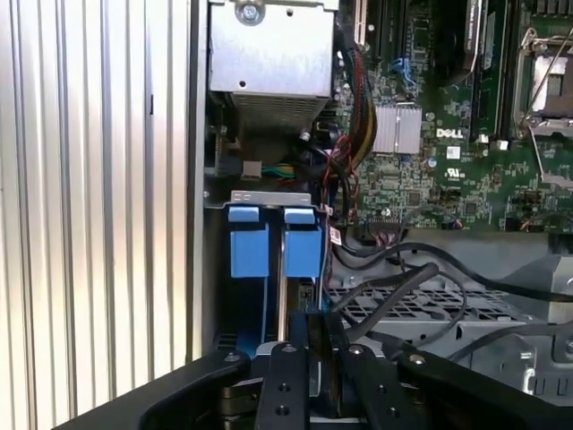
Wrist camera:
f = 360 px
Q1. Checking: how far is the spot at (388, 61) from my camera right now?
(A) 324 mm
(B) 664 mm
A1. A

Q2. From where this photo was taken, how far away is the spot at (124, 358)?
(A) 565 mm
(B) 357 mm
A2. B

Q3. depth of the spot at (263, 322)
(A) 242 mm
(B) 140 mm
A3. A

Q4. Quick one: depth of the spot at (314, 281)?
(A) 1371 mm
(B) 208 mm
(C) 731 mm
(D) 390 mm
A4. B

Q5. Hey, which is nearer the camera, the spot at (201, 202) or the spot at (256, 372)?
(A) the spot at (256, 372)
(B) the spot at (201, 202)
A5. A

